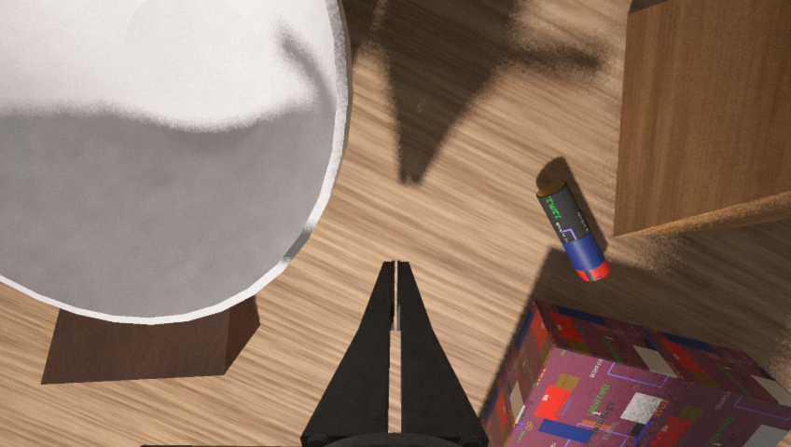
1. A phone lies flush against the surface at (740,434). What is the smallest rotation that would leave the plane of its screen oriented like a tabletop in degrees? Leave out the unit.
0
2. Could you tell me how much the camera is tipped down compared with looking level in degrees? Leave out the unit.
68
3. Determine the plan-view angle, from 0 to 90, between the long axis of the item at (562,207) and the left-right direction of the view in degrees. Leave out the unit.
57
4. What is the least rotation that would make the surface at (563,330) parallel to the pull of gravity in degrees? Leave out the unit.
0
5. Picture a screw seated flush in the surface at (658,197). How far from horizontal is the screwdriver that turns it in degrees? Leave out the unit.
0
